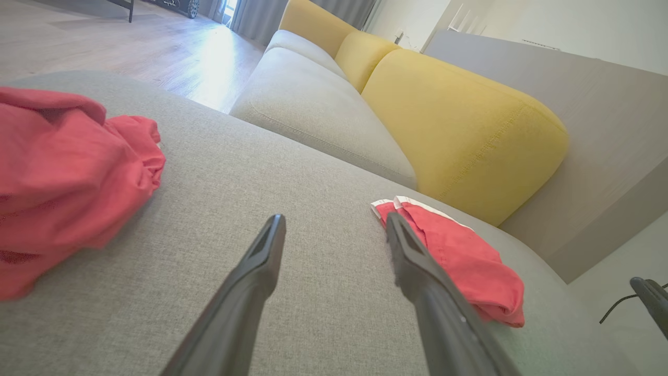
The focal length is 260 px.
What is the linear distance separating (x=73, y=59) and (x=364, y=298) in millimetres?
1489

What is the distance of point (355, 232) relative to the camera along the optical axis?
1.005ft

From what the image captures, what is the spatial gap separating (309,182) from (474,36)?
4.969 ft

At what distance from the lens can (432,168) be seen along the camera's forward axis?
0.804m

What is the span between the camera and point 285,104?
0.649 metres

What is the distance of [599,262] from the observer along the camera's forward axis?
79.8 cm

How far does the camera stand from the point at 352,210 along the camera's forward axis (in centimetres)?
33.8

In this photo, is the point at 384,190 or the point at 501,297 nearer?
the point at 501,297

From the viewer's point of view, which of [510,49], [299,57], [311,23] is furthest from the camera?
[311,23]

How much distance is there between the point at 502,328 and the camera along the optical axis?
301 mm

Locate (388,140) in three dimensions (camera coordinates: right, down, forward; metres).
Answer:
(0.180, -0.200, 0.854)

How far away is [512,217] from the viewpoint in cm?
85.2

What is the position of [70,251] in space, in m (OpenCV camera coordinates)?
(-0.149, 0.029, 0.137)

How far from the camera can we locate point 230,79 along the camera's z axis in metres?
1.685

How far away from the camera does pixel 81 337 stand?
0.432 ft

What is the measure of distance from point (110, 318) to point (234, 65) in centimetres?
225.1

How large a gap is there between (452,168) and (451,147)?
0.069m

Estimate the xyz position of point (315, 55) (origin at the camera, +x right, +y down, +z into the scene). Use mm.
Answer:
(-131, -1041, 1822)

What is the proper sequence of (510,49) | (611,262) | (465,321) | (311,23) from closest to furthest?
(465,321) → (611,262) → (510,49) → (311,23)

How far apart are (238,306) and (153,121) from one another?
0.854 ft

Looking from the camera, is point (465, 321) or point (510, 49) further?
point (510, 49)

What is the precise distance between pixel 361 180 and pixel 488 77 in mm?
1103

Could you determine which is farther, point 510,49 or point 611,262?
point 510,49
